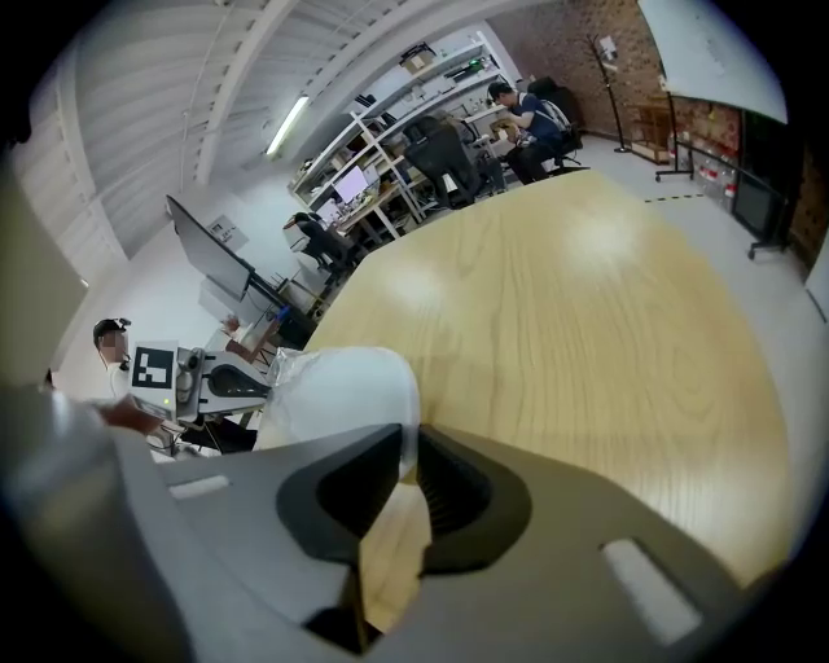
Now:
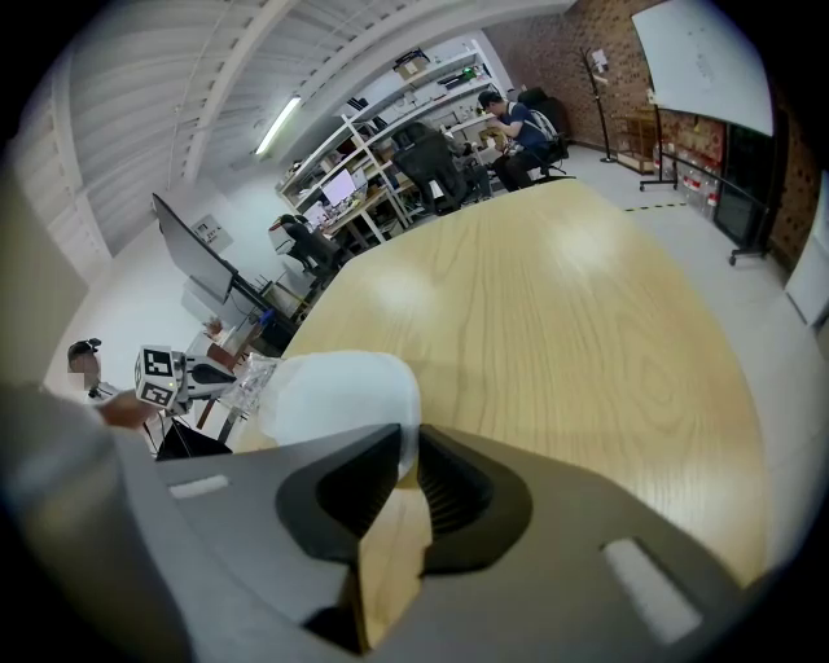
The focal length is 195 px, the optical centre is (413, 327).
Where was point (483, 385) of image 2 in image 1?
[519, 378]
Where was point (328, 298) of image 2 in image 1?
[345, 295]
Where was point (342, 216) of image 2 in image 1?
[355, 213]
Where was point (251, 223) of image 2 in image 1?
[266, 222]
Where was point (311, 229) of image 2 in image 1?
[325, 227]
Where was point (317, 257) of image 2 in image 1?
[332, 253]
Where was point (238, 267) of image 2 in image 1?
[255, 265]
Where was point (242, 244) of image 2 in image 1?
[258, 242]
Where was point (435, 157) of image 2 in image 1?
[447, 150]
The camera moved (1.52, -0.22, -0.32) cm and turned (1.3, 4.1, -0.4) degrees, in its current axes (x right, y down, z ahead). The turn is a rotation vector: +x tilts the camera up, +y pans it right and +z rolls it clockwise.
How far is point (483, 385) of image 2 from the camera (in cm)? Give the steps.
In image 1: (519, 378)
Lens distortion: too large to triangulate
Estimated depth ~ 13.7 cm
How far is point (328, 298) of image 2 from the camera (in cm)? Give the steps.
In image 1: (345, 295)
Lens distortion: small
Without the rotation = (345, 295) rotated by (-1.3, -4.1, 0.4) degrees = (329, 298)
Disparity in x = 329 - 328 = 1 px, too small to triangulate
Estimated depth ~ 45.3 cm
